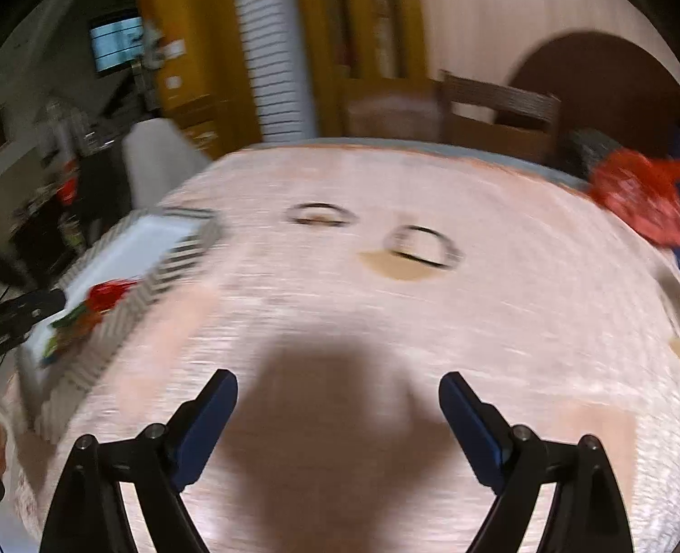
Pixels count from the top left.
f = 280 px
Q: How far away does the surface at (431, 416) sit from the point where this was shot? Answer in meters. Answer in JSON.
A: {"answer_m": 0.15}
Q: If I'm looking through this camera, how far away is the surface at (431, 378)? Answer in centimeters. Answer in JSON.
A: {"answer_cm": 17}
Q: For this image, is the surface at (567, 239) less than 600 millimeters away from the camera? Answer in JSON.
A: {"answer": true}
